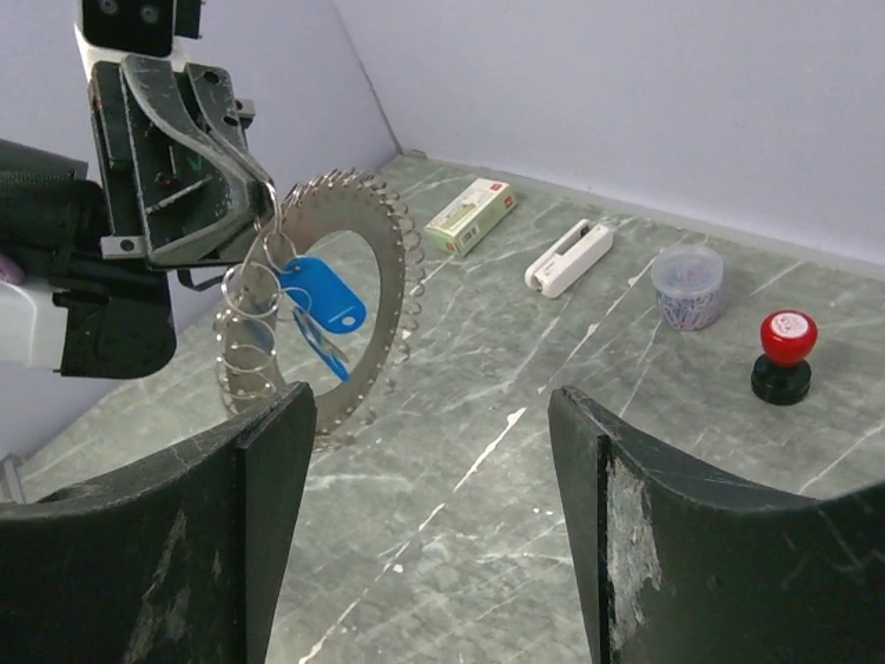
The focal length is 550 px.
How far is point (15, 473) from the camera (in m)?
0.681
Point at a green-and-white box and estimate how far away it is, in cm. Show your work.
Position in the image: (484, 204)
Edge pixels: (438, 248), (503, 182)
Size in pixels = sqrt((503 - 438)**2 + (248 - 182)**2) = 93 px
Physical size ~ 11.9 cm
Depth = focal length * physical size / size in pixels = 550 * 11.9 / 93 = 70.4 cm
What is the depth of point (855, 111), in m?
0.426
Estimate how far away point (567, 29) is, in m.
0.554
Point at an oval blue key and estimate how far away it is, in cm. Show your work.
Position in the image: (309, 280)
Edge pixels: (290, 263), (356, 329)
Size in pixels = sqrt((356 - 290)**2 + (329 - 263)**2) = 93 px
Physical size ~ 4.0 cm
Depth = focal length * physical size / size in pixels = 550 * 4.0 / 93 = 23.7 cm
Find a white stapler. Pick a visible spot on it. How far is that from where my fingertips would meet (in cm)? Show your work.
Where the fingertips would meet: pixel (441, 389), depth ~ 14.9 cm
White stapler: pixel (575, 252), depth ~ 57.7 cm
Ahead = object depth - fingertip depth = 57.7 - 14.9 = 42.8 cm
Right of the fingertips ~ 13.4 cm
Down from the fingertips ~ -9.7 cm
Total distance = sqrt(ahead**2 + right**2 + down**2) = sqrt(42.8**2 + 13.4**2 + (-9.7)**2) = 45.9 cm
